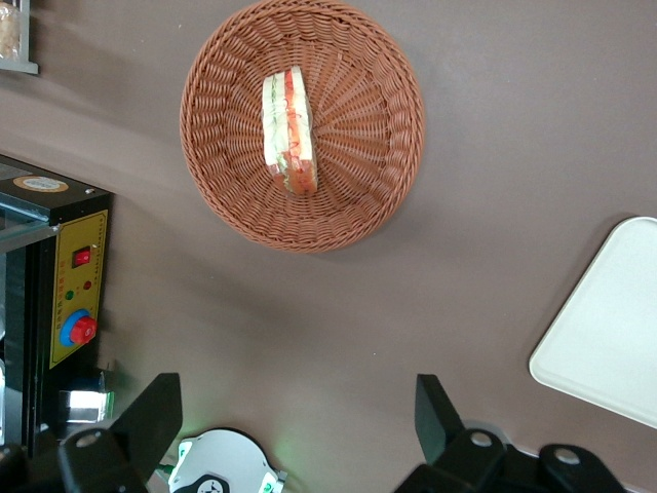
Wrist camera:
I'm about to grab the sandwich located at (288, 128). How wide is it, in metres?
My estimate is 0.052 m.
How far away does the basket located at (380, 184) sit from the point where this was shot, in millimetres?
About 506 mm.
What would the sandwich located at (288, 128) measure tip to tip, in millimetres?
It's about 147 mm long.
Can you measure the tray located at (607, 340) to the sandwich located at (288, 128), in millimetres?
Around 512 mm, point to point.
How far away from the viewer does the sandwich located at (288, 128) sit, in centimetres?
The depth is 42.1 cm.
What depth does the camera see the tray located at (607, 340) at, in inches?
It's roughly 21.5 in from the lens.
